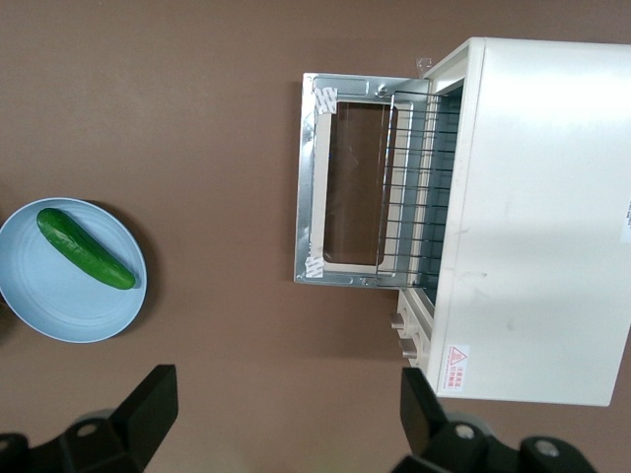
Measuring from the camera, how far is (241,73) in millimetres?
524

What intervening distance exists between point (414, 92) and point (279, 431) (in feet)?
1.904

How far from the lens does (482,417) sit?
2.118 ft

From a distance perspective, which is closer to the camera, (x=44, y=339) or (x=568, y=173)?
(x=568, y=173)

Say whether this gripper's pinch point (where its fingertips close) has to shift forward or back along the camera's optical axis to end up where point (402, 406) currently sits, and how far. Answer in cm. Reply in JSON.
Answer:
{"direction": "back", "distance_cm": 2.4}

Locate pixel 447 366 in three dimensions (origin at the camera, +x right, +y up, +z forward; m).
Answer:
(0.132, -0.135, 0.394)

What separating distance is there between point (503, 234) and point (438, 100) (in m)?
0.212

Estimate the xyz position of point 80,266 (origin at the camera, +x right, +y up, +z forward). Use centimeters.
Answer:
(-34.5, -4.3, 54.2)

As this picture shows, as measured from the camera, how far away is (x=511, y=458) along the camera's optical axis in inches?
3.62

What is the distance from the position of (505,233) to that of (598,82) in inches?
5.95

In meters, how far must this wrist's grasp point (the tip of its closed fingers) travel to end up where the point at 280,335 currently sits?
0.473

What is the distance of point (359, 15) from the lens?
511 mm

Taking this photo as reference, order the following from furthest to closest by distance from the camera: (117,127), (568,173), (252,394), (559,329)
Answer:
(252,394) > (117,127) > (559,329) > (568,173)

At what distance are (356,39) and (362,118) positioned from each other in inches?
4.13

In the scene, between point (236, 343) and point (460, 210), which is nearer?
point (460, 210)

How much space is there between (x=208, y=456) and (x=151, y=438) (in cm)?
65.0

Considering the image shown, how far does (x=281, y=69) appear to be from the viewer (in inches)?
20.64

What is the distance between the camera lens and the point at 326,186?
52.6 centimetres

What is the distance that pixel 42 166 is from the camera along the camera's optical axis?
54.8 cm

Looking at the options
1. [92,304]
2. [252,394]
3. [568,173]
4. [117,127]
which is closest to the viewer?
[568,173]

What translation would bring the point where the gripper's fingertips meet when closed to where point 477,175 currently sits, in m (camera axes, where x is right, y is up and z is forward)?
(0.155, 0.110, 0.194)

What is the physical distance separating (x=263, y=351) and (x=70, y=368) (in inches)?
12.66

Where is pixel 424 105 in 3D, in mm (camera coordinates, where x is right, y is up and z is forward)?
(136, 171, 493)

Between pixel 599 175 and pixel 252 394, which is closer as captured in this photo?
pixel 599 175

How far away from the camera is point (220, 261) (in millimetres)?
584

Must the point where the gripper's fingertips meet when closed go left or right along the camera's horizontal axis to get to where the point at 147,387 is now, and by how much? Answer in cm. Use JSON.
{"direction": "left", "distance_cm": 4.4}

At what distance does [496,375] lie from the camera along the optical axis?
0.396 metres
